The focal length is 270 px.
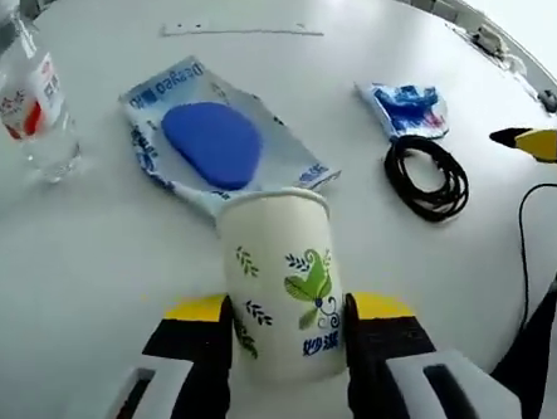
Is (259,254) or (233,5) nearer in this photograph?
(259,254)

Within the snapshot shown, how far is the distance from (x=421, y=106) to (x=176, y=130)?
31.9 cm

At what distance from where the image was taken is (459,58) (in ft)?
1.960

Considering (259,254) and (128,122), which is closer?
(259,254)

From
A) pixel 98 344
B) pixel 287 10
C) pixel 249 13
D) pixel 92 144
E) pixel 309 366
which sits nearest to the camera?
pixel 309 366

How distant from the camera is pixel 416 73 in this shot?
421 mm

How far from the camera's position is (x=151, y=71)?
0.915 ft

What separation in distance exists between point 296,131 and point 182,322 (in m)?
0.221

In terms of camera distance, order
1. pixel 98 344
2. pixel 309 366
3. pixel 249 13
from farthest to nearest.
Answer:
1. pixel 249 13
2. pixel 98 344
3. pixel 309 366

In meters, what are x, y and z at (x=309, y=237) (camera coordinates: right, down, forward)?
(0.012, 0.011, 0.101)

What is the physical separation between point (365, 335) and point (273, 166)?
6.88 inches

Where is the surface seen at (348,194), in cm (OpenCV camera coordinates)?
(6.4, -1.3, 23.6)

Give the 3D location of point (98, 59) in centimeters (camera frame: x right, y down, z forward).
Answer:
(-27.3, -21.0, 28.0)

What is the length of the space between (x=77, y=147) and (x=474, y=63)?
42.42 inches

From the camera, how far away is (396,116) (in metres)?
0.300

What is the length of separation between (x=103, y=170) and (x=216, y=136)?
0.112 meters

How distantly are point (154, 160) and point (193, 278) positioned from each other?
0.350 feet

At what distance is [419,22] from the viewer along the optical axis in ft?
2.380

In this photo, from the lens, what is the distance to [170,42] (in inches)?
12.72

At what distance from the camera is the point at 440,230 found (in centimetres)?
23.5

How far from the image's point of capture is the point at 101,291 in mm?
153

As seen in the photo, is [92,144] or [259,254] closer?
[259,254]

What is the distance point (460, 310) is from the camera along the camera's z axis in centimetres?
19.3
